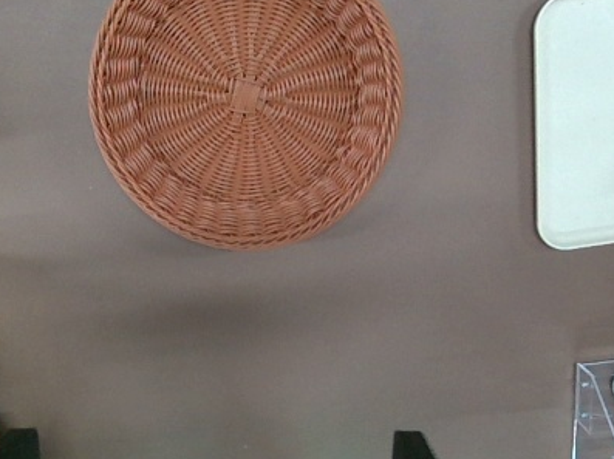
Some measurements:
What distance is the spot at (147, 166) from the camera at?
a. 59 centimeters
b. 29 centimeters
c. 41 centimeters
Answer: a.
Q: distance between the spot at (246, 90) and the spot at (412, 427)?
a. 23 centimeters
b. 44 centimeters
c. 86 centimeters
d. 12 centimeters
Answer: b.
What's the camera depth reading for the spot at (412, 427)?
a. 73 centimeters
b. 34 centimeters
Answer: a.
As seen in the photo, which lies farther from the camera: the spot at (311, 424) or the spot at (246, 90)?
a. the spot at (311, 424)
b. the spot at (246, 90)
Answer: a.
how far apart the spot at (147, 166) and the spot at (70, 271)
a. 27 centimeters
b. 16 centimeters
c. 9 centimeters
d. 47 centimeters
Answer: b.
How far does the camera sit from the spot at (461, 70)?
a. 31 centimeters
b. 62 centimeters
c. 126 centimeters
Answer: b.
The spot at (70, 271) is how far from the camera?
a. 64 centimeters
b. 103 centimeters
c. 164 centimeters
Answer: a.
